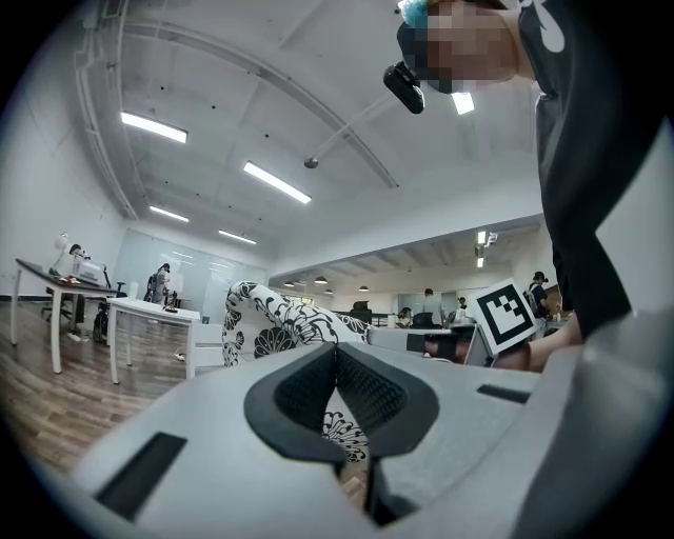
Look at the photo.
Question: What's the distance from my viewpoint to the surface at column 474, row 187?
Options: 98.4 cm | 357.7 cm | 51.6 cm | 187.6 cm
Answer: 187.6 cm

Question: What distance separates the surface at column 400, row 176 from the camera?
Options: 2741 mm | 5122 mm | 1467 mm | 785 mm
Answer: 2741 mm

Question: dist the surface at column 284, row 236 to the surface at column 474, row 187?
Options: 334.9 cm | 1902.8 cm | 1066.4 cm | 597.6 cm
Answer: 597.6 cm

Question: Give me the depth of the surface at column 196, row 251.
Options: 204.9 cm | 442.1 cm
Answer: 442.1 cm

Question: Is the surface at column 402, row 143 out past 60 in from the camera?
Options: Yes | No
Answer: Yes

